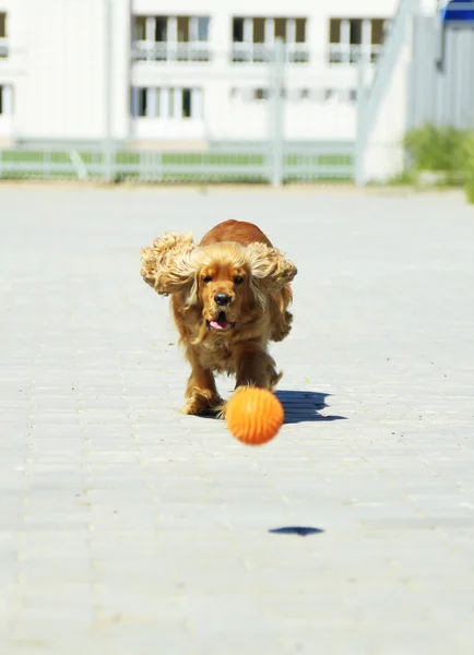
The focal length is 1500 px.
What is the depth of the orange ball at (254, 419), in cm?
609.4
